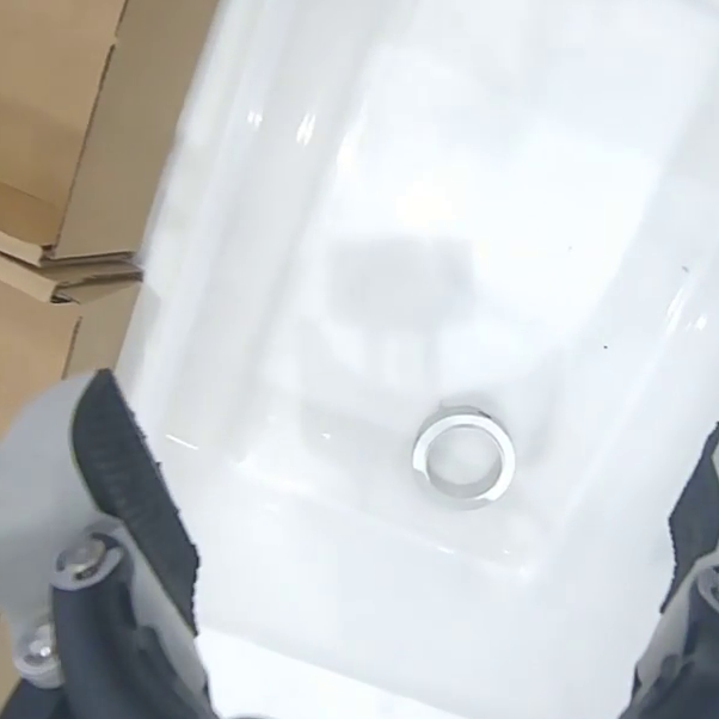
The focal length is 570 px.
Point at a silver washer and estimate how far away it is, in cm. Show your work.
Location: (493, 485)
Opposite edges: (429, 420), (503, 494)
Size in the image = √((503 - 429)² + (494 - 420)²) = 105 px
Real size ≈ 5.1 cm
Depth = focal length · real size / size in the image = 570 · 5.1 / 105 = 27.7 cm
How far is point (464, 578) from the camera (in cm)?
30.3
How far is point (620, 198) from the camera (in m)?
0.25
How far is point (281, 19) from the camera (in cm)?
23.4
